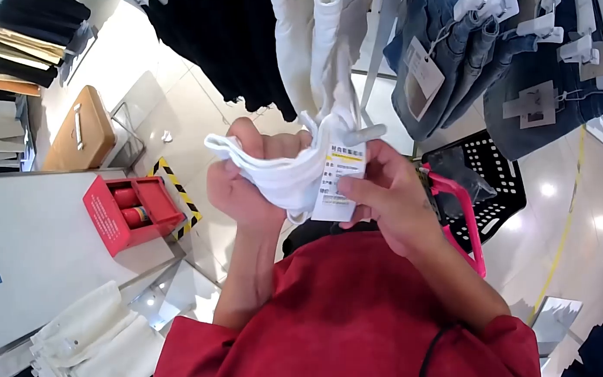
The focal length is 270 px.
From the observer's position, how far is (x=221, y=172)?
212mm

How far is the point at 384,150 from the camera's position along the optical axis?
0.261m

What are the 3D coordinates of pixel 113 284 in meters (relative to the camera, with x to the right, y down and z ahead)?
(-0.784, 0.393, 0.849)

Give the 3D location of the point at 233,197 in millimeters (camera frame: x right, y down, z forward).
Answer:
(-62, 8, 236)

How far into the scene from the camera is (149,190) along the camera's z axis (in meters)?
1.376

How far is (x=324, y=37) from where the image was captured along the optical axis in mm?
239

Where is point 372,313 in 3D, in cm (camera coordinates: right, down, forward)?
(7.9, 14.0, 26.8)

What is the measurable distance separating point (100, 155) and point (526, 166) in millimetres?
2683

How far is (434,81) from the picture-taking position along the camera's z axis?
0.981ft

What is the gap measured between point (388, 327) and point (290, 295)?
15.0 cm

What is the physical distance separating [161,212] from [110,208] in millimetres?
333

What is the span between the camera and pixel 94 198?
3.485 ft

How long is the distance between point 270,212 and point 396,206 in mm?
122

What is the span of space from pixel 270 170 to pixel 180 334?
0.868 feet

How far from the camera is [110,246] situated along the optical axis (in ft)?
3.444

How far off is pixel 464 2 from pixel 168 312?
2.149 meters

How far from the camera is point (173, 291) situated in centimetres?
163.6

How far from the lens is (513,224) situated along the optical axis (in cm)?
129.0
